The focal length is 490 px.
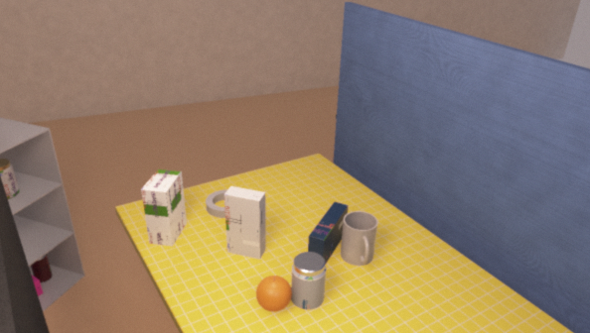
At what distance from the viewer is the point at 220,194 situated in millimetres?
1419

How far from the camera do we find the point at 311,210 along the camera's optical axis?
54.96 inches

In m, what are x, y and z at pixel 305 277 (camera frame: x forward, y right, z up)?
(1.006, 0.021, -0.232)

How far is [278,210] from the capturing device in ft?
4.566

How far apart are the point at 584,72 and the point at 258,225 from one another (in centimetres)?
75.5

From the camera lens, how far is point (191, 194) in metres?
1.456

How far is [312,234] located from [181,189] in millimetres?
367

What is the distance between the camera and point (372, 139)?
156.1cm

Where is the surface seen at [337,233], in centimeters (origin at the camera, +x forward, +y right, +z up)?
(122.1, 10.6, -16.9)

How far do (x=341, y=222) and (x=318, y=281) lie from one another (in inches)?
9.83

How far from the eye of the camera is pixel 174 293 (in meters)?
1.086

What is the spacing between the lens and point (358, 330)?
100.3 cm

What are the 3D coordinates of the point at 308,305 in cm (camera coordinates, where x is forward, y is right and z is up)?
(103.9, 2.8, -30.0)

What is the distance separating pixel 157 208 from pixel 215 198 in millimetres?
246

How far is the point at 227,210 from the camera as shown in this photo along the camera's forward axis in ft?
3.795

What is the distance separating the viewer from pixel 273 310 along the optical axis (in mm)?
1020
